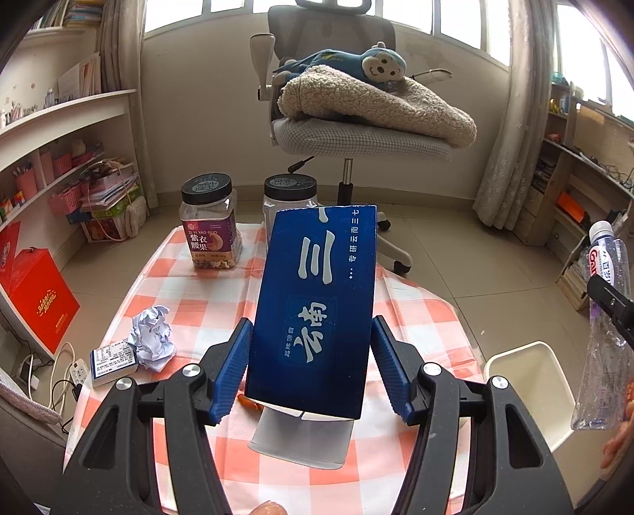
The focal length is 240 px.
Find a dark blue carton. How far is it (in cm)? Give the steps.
Pixel: (313, 301)
Opposite edges: (258, 302), (372, 314)
Size in pixels = √((372 − 258)² + (314 − 302)²) = 115 px
True size ≈ 5.5 cm
Depth = focal length × true size / size in pixels = 240 × 5.5 / 115 = 11.5 cm
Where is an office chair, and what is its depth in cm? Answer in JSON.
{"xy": [357, 135], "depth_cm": 44.8}
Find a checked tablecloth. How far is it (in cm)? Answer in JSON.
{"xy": [206, 301], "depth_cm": 39.0}
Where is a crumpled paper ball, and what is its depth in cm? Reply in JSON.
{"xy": [153, 337], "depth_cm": 26.5}
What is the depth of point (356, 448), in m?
0.220
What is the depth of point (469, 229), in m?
1.197
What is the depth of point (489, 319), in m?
0.694
